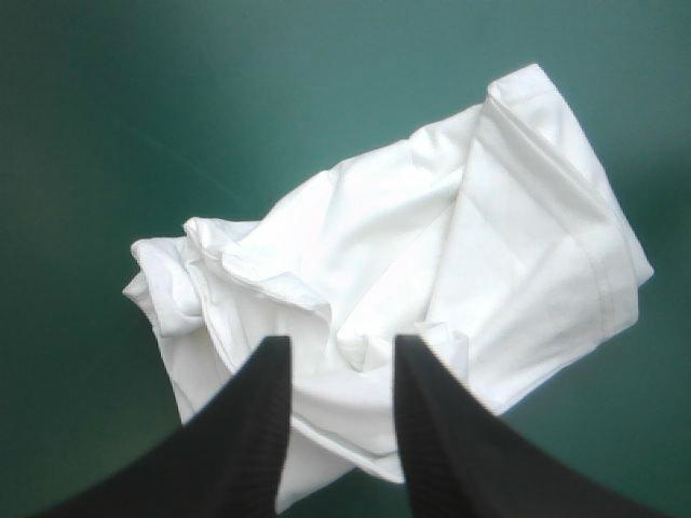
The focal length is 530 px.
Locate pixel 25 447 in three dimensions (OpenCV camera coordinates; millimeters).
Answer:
(-191, 130, 326)

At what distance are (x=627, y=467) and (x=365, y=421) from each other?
0.510 feet

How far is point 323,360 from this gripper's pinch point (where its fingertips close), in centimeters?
21.6

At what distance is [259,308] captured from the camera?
336 mm

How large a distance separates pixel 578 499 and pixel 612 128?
13.52 inches

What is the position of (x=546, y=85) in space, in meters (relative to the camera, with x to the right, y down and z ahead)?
(0.135, -0.096, 0.352)

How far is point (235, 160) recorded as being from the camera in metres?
0.356

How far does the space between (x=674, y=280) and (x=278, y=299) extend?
9.73 inches

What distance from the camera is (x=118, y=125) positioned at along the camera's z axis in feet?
1.190

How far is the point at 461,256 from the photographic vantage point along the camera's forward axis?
341mm

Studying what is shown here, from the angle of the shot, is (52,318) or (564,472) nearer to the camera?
(564,472)

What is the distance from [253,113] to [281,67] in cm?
3.8

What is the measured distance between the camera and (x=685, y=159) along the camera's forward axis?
349 millimetres

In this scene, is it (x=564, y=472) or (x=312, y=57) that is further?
(x=312, y=57)

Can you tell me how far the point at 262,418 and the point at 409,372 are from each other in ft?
0.093

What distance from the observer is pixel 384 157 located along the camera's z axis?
1.160 ft

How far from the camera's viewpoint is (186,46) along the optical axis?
37.2 cm

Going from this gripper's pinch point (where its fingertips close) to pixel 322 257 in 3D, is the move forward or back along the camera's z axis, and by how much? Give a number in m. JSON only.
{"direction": "forward", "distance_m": 0.222}

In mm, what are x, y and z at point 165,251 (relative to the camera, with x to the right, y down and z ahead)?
(-109, 12, 334)

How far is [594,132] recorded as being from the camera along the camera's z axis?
354 mm

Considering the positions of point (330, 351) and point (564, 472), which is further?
point (330, 351)

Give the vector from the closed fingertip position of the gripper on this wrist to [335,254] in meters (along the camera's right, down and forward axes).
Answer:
(-0.005, -0.018, 0.222)

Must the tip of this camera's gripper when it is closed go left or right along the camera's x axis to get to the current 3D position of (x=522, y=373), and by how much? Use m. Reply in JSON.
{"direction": "right", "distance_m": 0.109}

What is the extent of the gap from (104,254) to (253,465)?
0.305m

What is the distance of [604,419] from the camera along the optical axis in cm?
32.2
